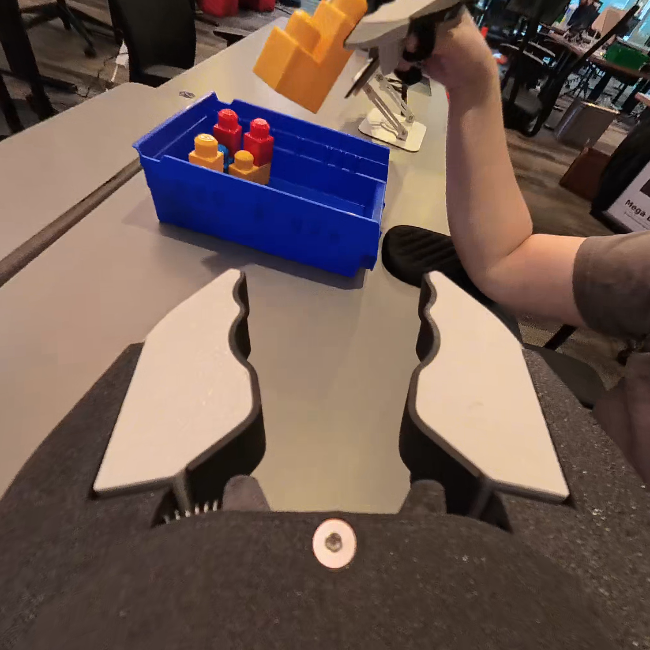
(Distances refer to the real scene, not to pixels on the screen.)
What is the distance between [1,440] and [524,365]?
1.152 ft

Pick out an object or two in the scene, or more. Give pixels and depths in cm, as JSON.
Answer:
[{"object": "grey table", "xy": [29, 329], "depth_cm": 33.4}, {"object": "blue bin", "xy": [318, 233], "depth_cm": 41.6}]

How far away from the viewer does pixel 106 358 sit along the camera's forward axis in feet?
1.092

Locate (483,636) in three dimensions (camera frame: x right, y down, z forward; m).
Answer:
(0.019, 0.036, 0.044)

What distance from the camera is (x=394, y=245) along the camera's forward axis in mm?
508

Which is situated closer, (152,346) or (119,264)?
(152,346)

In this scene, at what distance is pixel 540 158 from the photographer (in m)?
3.035

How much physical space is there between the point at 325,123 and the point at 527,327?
50.39 inches

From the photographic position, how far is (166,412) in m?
0.075

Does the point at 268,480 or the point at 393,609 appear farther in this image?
the point at 268,480

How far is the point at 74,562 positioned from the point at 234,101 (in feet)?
1.939

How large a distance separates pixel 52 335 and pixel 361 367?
293 mm

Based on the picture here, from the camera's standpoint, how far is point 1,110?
1618 millimetres

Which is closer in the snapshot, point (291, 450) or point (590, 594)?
point (590, 594)

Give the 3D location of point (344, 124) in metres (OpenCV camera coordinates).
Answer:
(0.055, -0.527, 0.882)

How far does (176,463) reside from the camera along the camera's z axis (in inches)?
2.62

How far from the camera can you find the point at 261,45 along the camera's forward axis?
115.5 centimetres

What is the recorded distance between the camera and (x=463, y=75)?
351 millimetres
